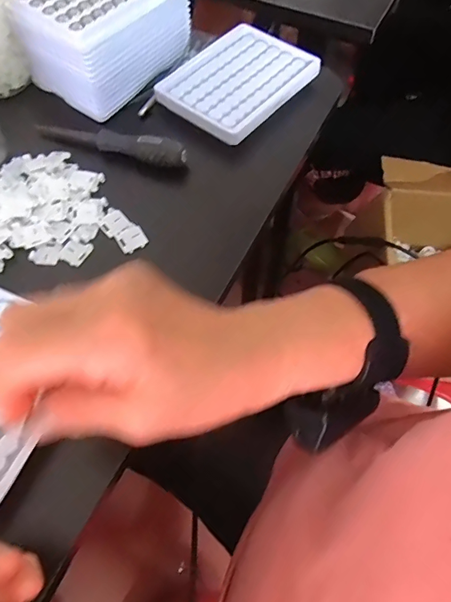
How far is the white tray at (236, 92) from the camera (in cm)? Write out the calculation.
Edges: (154, 92), (320, 62)
Actual span across the line of sight ≈ 15.6 cm
Span in the image = √((320 - 154)² + (92 - 62)²) = 169 px
Focal length ≈ 430 px
Depth = focal length × actual span / span in the image = 430 × 15.6 / 169 = 39.7 cm
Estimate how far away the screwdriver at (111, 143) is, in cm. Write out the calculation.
Edges: (39, 134), (186, 155)
Actual span across the line of sight ≈ 12.8 cm
Span in the image = √((186 - 39)² + (155 - 134)²) = 148 px
Depth = focal length × actual span / span in the image = 430 × 12.8 / 148 = 37.2 cm
